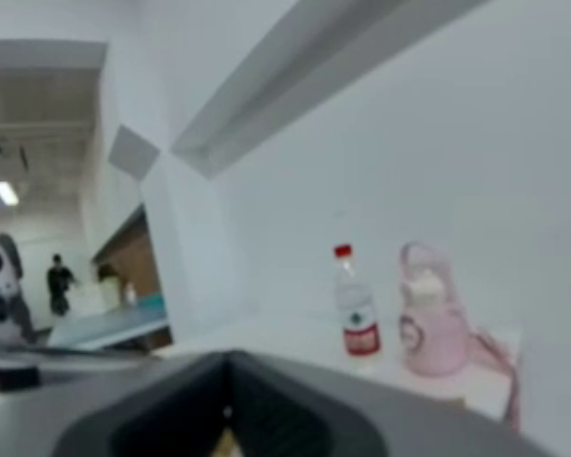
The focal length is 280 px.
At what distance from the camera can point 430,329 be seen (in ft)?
1.239

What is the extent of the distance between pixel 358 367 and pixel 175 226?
818mm

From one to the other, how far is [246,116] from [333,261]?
21.73 inches

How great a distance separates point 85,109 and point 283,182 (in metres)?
3.241

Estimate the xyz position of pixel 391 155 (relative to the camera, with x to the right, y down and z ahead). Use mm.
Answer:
(232, -155, 589)

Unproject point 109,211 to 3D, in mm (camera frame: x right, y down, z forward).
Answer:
(-1793, -167, 2468)

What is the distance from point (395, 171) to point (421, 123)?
0.365ft

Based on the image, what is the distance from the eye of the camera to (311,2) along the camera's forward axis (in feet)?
1.629

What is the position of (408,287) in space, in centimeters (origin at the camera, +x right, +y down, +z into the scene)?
(18.2, 8.5, 40.3)

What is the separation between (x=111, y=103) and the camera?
3.353ft

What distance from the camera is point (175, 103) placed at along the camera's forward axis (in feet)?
3.067

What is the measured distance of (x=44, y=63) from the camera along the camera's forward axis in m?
0.901

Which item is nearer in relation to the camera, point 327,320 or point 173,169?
point 327,320

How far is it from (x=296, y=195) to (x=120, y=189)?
1.793 m

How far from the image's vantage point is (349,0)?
0.517 meters

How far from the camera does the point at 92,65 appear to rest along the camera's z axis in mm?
1083

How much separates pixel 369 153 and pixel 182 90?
26.86 inches

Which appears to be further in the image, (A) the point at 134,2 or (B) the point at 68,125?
(B) the point at 68,125

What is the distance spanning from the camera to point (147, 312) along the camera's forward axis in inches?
57.71

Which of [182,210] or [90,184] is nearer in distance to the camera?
[182,210]

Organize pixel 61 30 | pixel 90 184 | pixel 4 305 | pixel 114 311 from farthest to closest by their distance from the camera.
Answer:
1. pixel 90 184
2. pixel 114 311
3. pixel 61 30
4. pixel 4 305

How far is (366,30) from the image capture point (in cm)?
55.6

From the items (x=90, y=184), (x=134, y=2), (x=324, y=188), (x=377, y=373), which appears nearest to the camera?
(x=377, y=373)
